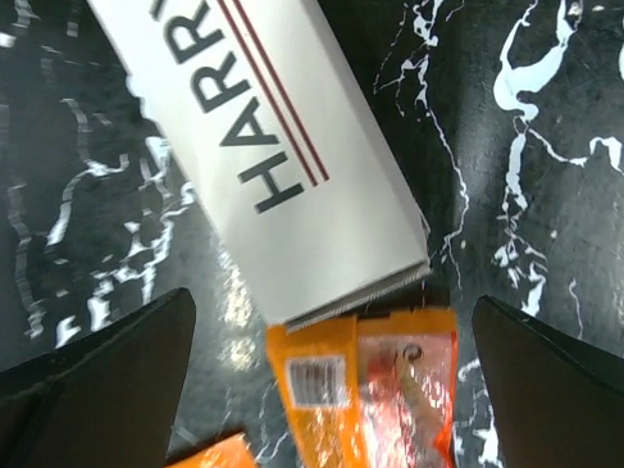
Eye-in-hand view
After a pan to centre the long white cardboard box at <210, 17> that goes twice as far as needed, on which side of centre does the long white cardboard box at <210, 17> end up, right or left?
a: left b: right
b
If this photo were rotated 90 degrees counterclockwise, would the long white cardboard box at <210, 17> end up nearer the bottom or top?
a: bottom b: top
a
